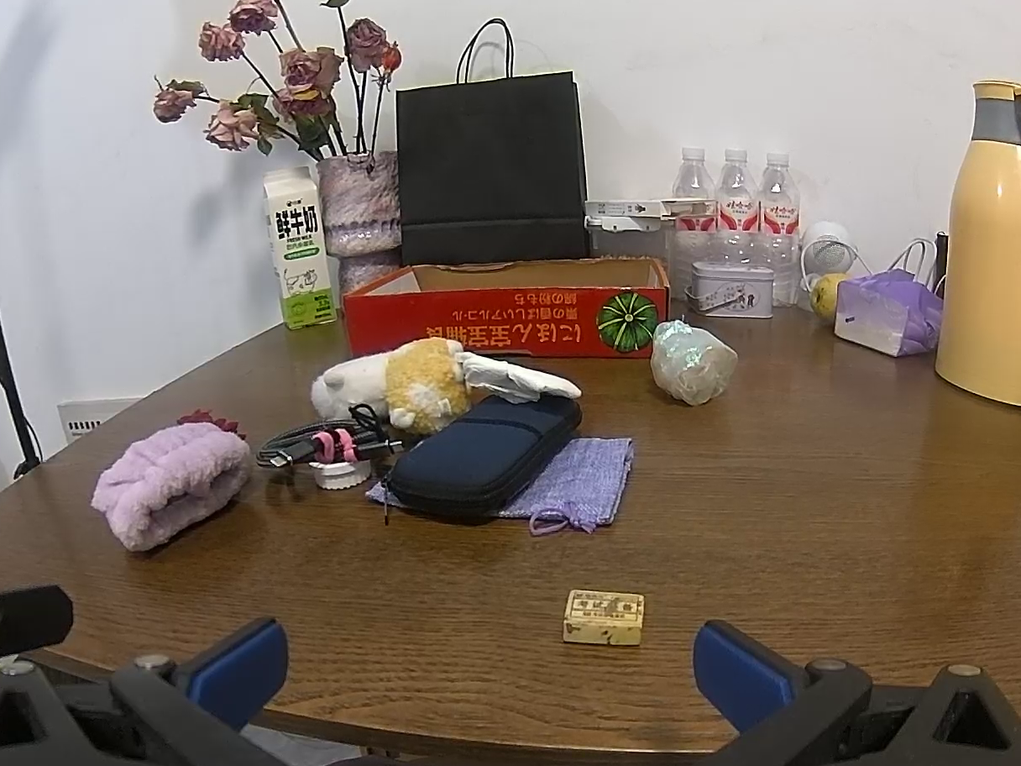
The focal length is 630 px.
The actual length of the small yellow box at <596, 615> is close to 0.03 m.
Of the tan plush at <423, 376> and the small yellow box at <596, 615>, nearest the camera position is the small yellow box.
